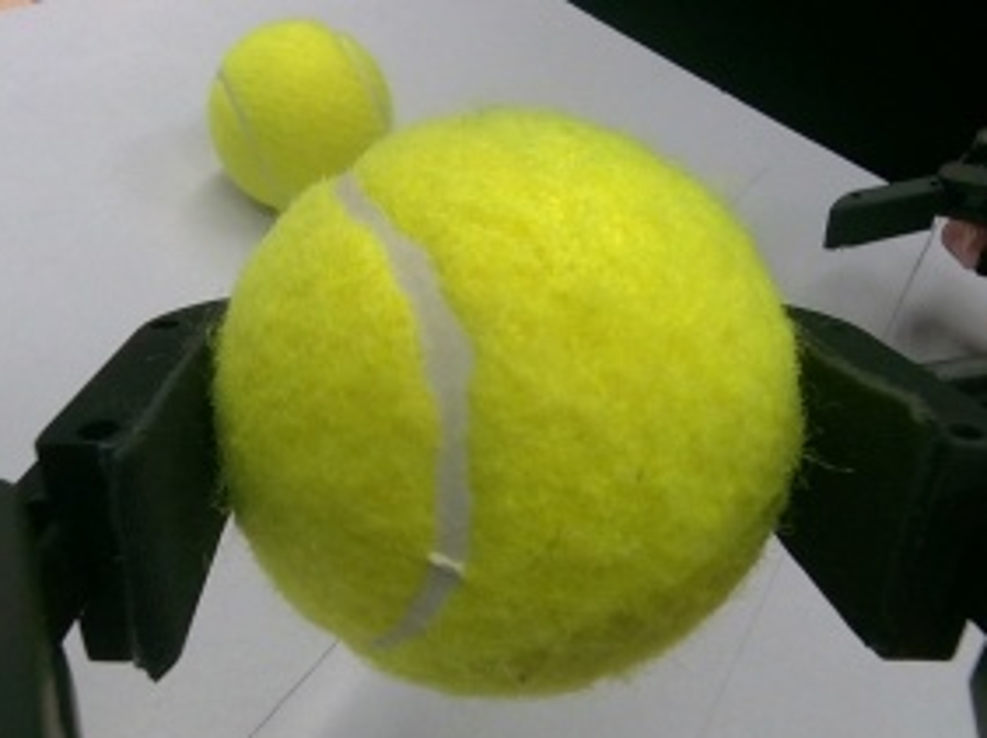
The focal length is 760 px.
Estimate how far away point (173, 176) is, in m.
0.291
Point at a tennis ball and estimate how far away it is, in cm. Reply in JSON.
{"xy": [299, 92], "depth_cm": 25.1}
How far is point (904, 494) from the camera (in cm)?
7.8
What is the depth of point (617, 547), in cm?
7.6
